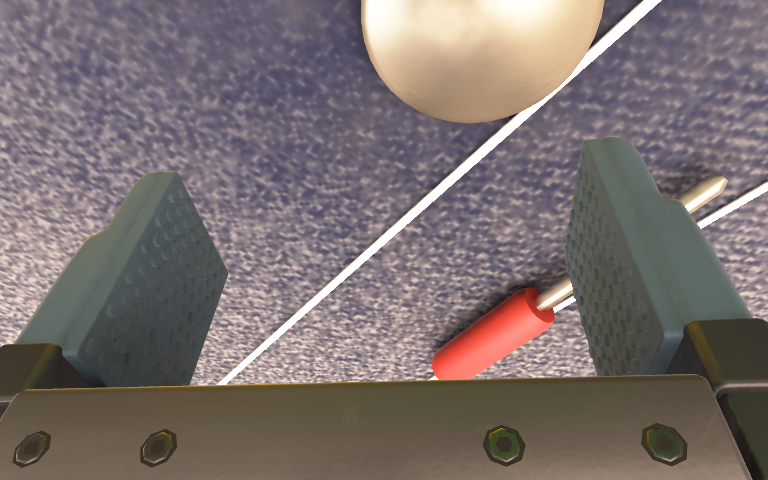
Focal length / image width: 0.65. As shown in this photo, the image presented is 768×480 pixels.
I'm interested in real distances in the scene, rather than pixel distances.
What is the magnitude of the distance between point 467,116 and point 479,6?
4.6cm

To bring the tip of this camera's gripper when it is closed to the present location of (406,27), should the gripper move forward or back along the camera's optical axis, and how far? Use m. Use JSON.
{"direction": "forward", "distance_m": 0.062}

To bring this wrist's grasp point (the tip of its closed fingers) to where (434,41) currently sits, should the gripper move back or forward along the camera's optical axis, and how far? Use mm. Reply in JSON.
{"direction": "forward", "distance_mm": 66}

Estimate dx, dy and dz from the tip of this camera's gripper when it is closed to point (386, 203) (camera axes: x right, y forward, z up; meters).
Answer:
(0.002, 0.138, 0.013)

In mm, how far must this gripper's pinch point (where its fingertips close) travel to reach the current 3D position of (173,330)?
57

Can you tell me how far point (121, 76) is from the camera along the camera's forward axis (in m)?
0.225

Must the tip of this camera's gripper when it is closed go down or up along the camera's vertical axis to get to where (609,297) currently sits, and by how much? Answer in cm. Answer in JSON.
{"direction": "down", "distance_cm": 1.8}

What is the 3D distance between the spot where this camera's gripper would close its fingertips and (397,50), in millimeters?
97

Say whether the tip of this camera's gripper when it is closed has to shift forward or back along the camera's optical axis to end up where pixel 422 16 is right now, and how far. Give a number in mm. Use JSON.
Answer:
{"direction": "forward", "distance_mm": 59}

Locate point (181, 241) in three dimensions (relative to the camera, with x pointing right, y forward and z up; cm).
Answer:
(-4.9, 12.4, 0.0)

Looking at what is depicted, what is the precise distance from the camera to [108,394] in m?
0.072

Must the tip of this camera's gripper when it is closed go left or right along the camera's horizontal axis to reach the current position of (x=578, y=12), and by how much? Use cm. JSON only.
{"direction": "right", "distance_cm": 7.2}

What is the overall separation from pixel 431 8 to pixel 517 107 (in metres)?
0.056

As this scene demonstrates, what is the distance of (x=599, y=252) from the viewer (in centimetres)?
10.5

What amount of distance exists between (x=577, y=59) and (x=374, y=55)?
0.262 feet

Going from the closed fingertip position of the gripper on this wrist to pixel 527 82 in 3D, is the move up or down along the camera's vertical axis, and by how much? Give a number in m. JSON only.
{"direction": "up", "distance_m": 0.058}

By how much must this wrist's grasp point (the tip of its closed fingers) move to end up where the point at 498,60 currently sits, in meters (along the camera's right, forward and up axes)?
(0.046, 0.070, 0.065)

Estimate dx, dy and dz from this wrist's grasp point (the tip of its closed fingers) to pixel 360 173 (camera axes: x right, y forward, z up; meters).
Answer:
(-0.011, 0.125, 0.027)

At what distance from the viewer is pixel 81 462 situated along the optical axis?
2.55 inches

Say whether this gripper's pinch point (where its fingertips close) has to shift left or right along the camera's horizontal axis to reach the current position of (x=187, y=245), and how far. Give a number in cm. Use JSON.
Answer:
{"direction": "left", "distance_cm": 4.8}
